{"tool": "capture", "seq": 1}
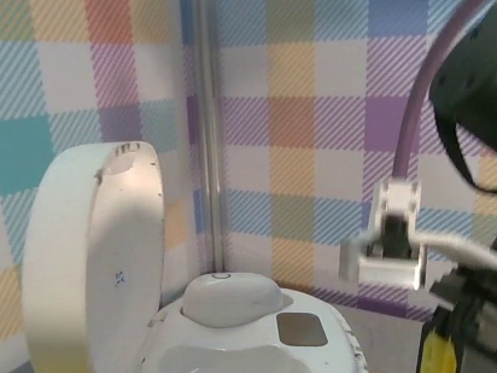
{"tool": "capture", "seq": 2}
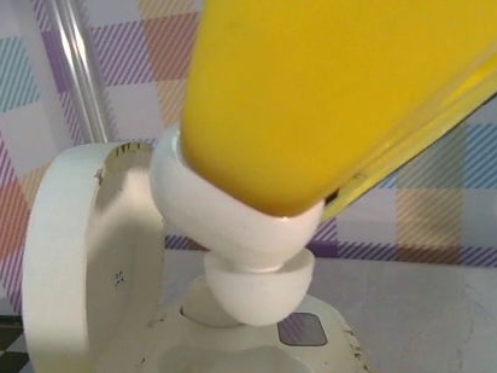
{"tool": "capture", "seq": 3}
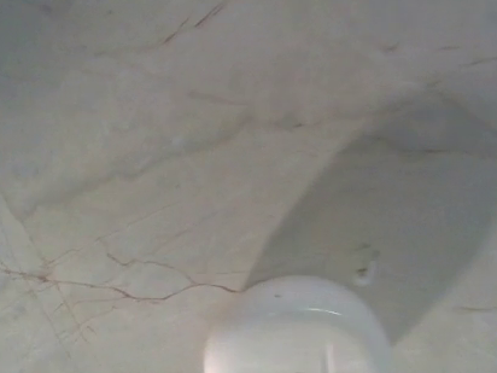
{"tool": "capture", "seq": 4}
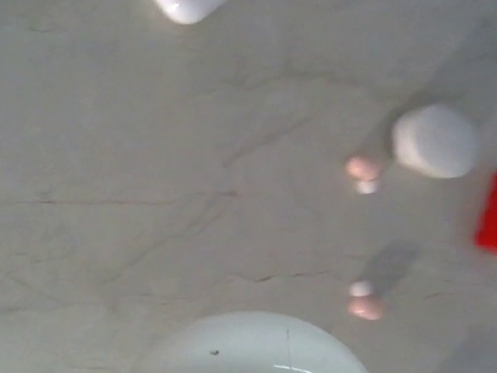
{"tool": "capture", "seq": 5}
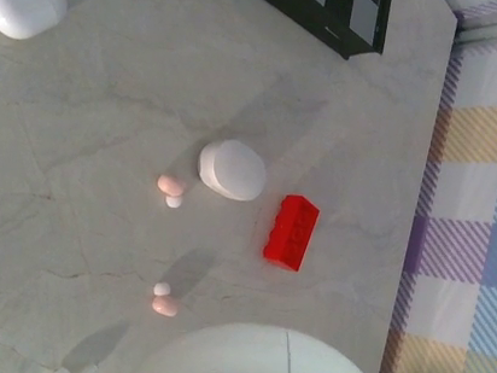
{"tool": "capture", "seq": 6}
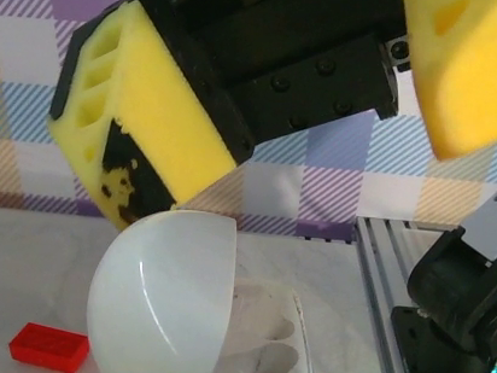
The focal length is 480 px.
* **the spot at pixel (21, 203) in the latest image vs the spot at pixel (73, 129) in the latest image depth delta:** 26 inches
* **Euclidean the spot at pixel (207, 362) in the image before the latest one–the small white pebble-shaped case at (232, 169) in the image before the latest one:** 12 inches
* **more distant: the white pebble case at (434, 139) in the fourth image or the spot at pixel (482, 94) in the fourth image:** the spot at pixel (482, 94) in the fourth image
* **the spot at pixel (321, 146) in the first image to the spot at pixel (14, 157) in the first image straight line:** 19 inches
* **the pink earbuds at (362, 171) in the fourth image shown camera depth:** 12 inches
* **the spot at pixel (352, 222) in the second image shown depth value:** 28 inches
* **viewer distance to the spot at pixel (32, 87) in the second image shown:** 27 inches
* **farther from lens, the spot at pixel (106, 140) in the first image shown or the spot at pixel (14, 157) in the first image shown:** the spot at pixel (106, 140) in the first image shown
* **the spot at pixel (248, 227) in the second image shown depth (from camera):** 2 inches
